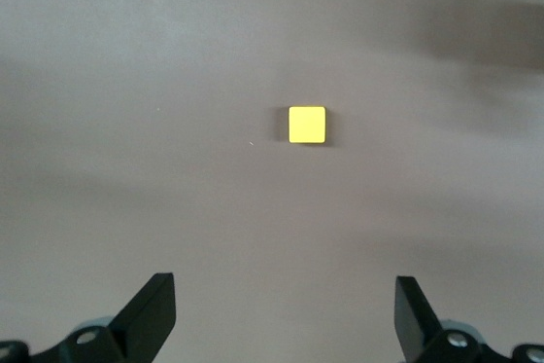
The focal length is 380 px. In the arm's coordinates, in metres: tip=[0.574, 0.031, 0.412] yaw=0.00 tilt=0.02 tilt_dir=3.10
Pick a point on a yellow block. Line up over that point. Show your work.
Yellow block: pixel (307, 120)
Where the gripper would land: (308, 156)
Gap right in the image ≈ -0.001 m
Gap up in the image ≈ 0.057 m
Image right, in the arm's axes = (cos(yaw), sin(yaw)) = (cos(0.00), sin(0.00)) = (1.000, 0.000)
Image up, in the arm's axes = (-sin(yaw), cos(yaw)) = (0.000, 1.000)
Move = gap right × image right + gap up × image up = -0.001 × (1.000, 0.000) + 0.057 × (0.000, 1.000) = (-0.001, 0.057) m
New position = tip + move = (0.574, 0.031) + (-0.001, 0.057) = (0.573, 0.088) m
Length of the move = √((-0.001)² + 0.057²) = 0.057 m
Lined up already (within 0.02 m)? 0.057 ≥ 0.02, so no
